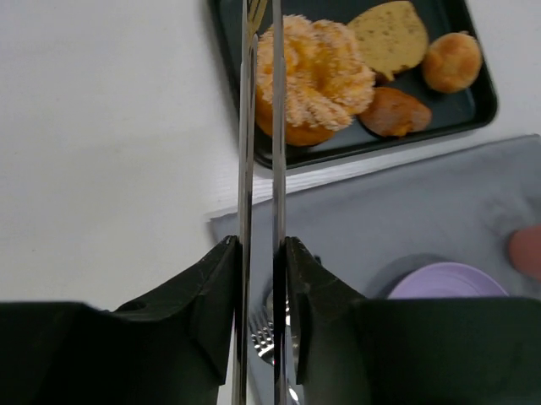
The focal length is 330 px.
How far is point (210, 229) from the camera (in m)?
0.346
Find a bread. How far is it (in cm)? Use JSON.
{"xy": [395, 114], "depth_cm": 38.9}
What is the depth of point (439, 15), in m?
0.452
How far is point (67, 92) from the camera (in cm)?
33.3
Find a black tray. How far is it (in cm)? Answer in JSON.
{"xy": [467, 110], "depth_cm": 44.0}
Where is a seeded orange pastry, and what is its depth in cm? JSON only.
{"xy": [330, 80], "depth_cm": 32.7}
